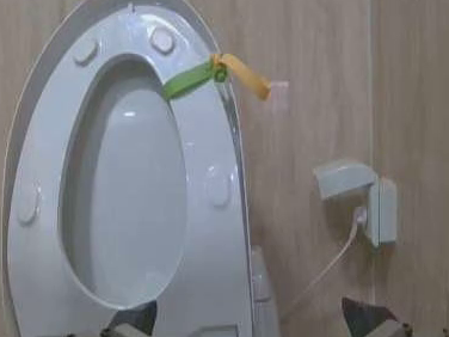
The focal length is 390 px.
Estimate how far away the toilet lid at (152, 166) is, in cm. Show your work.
True span: about 37.1 cm
Opposite edges: (6, 166), (241, 166)
Span in the image = 241 - 6 = 235 px
Distance = focal length * true span / span in the image = 390 * 37.1 / 235 = 61.6 cm
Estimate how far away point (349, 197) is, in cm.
89.6
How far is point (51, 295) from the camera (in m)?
0.588
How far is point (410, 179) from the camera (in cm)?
70.1
